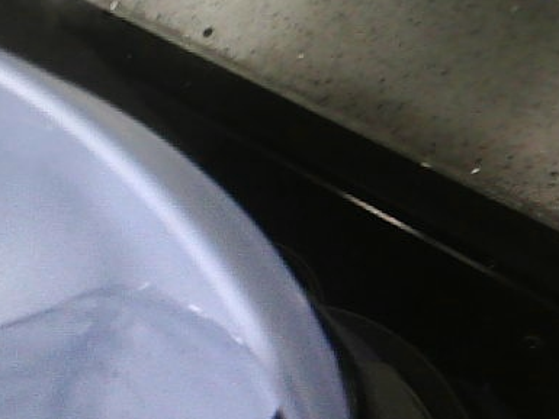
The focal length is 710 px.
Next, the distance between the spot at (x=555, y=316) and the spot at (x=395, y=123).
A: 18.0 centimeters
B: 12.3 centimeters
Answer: B
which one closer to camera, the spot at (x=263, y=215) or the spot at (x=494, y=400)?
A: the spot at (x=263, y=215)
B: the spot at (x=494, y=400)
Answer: B
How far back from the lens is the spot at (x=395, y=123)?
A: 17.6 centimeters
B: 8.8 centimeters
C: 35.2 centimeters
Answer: C
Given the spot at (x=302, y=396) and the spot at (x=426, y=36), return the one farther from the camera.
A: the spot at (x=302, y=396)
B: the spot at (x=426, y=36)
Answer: B
